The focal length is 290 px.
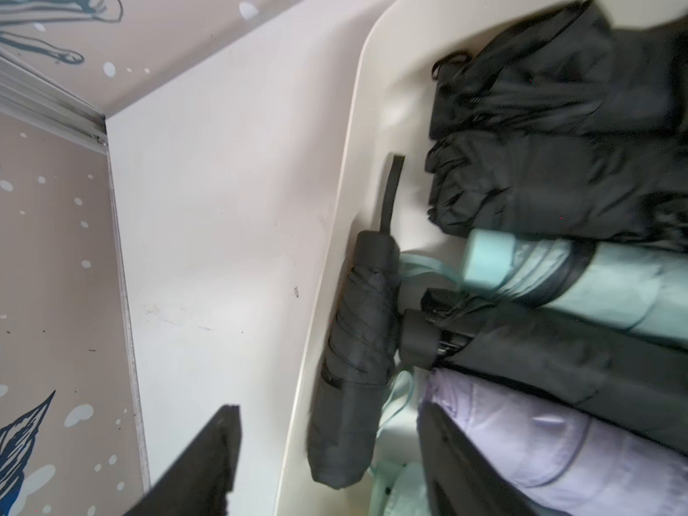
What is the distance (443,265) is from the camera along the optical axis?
226mm

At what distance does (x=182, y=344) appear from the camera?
294 mm

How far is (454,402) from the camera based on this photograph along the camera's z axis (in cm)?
16.6

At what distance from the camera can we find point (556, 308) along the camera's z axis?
176mm

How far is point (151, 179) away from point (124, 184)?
4.2 centimetres

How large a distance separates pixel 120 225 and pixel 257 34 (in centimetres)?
26.0

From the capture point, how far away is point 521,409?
0.164 meters

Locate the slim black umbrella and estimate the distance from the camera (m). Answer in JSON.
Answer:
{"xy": [357, 353], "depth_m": 0.184}

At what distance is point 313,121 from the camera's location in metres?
0.279

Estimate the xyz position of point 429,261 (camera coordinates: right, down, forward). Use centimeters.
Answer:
(6.6, 0.2, 22.9)

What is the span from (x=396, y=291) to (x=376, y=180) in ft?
0.309

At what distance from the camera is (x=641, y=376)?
148 millimetres

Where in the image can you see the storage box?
(362, 134)

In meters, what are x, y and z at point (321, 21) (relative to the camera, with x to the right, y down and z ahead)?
(-0.023, -0.223, 0.286)

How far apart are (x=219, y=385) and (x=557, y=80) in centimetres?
33.8

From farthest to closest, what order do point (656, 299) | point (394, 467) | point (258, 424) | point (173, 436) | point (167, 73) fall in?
point (167, 73)
point (173, 436)
point (258, 424)
point (394, 467)
point (656, 299)

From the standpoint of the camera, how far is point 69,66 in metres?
0.326

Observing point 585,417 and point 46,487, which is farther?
point 46,487

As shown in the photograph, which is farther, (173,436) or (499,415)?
(173,436)
